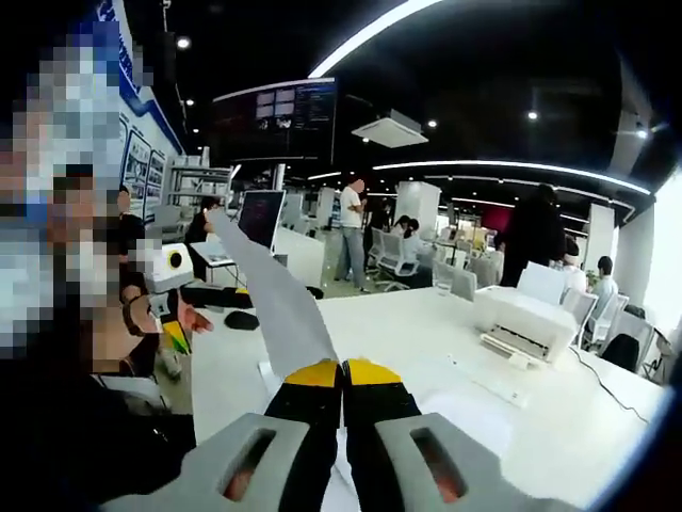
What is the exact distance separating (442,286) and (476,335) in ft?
1.456

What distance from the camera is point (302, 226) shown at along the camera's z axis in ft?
12.063

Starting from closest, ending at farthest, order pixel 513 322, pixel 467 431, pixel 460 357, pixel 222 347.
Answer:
pixel 467 431 → pixel 222 347 → pixel 460 357 → pixel 513 322

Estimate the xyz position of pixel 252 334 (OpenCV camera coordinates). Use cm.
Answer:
(-23.1, 19.5, 52.0)

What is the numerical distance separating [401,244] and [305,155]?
8.416ft

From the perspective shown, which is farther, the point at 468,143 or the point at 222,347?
the point at 468,143

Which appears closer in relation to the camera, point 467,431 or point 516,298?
point 467,431

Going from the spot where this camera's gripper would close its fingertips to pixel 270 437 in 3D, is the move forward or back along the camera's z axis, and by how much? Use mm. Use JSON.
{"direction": "back", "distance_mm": 83}

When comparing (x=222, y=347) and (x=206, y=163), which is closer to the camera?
(x=222, y=347)

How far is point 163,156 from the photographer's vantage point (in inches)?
105.10

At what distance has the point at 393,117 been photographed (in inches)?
101.32

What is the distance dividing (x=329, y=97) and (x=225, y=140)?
19.35 inches

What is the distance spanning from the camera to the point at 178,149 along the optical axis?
338.5cm

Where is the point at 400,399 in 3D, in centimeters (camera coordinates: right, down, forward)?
(2.2, 5.4, 7.1)

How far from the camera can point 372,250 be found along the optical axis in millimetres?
3753

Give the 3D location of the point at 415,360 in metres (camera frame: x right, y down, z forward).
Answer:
(0.186, 0.257, 0.505)

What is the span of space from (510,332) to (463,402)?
442 millimetres

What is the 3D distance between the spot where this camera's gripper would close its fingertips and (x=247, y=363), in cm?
39.1

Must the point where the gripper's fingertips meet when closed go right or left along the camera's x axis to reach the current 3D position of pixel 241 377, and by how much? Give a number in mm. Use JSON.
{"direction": "left", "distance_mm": 209}

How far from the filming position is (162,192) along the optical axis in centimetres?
302.6

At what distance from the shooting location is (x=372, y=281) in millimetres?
3682

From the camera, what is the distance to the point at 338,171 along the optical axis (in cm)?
532.3

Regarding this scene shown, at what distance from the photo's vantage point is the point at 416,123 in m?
2.785

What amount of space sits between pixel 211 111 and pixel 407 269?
10.125 feet

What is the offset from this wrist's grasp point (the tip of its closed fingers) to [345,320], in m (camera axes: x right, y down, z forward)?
(0.001, 0.140, 0.562)

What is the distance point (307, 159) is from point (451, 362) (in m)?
0.819

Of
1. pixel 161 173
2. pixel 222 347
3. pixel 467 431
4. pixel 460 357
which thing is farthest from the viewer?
pixel 161 173
